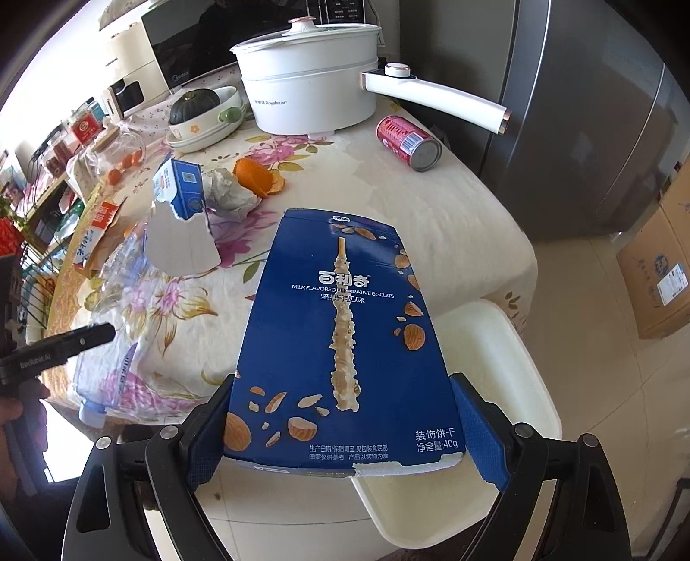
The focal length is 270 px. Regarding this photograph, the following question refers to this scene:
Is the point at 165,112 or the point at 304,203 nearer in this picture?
the point at 304,203

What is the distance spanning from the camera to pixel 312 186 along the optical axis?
30.4cm

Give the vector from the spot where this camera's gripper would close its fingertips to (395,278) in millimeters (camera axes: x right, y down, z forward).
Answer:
(26, -50, 15)

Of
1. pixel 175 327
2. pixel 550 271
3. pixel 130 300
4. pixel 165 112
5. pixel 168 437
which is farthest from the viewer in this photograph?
pixel 550 271

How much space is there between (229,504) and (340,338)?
564 mm

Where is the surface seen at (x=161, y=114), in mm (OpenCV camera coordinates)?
(-463, -473, 411)

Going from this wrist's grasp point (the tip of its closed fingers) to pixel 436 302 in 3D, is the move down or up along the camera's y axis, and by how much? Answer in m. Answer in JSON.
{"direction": "up", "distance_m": 0.038}

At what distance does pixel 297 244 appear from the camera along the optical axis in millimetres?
154

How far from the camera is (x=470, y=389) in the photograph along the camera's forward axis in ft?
0.309

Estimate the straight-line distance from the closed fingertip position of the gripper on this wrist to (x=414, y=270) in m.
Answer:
0.143

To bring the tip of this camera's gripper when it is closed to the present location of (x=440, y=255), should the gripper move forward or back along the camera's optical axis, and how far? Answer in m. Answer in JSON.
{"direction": "forward", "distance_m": 0.116}

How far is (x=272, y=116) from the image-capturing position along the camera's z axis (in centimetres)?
32.0

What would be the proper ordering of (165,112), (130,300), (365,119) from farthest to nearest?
(165,112) > (365,119) > (130,300)

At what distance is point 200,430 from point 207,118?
0.485m

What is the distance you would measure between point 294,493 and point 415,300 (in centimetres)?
48.7

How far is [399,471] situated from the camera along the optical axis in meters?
0.078

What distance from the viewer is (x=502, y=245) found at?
246 mm

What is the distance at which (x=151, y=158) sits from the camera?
42.2 centimetres

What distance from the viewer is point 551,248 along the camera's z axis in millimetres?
588

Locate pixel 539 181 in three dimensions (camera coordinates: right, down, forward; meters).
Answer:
(0.372, -0.237, 0.374)

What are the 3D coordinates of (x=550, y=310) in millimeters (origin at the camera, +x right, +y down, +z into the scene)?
(507, 16, 519)

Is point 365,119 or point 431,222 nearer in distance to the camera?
point 431,222

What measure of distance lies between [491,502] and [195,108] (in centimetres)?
70.8

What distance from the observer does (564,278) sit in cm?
54.9

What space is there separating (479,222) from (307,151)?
26.0cm

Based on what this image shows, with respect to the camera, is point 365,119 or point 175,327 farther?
point 365,119
